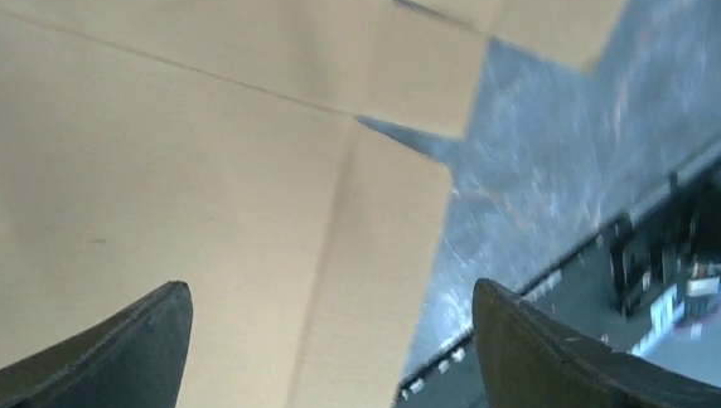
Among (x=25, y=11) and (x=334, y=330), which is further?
(x=334, y=330)

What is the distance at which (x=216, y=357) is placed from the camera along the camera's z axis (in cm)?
24.1

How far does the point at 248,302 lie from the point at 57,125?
0.108m

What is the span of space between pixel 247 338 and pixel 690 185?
1.165 feet

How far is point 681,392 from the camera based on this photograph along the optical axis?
76 millimetres

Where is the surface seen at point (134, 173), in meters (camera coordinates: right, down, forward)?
(-0.088, -0.012, 0.208)

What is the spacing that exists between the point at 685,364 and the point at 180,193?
48.1cm

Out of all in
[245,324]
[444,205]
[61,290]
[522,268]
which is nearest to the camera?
[61,290]

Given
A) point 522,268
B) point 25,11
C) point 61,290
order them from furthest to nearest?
1. point 522,268
2. point 61,290
3. point 25,11

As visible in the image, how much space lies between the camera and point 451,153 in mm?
294

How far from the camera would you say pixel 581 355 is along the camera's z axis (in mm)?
93

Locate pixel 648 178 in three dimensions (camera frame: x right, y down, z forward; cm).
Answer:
(20.8, -1.8, 40.3)

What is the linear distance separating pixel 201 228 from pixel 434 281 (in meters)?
0.138

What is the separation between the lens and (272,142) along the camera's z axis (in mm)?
237

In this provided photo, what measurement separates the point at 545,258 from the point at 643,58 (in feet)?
0.489

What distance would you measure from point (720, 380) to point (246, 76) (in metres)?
0.564

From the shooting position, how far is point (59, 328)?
0.665 feet

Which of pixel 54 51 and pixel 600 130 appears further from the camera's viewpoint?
pixel 600 130

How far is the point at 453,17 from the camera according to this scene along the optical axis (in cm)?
27.7

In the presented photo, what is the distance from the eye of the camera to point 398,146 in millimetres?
275

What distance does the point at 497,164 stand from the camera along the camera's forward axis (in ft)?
1.035

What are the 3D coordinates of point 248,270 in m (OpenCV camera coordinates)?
(-0.050, 0.030, 0.242)

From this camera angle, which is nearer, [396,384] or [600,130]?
[396,384]
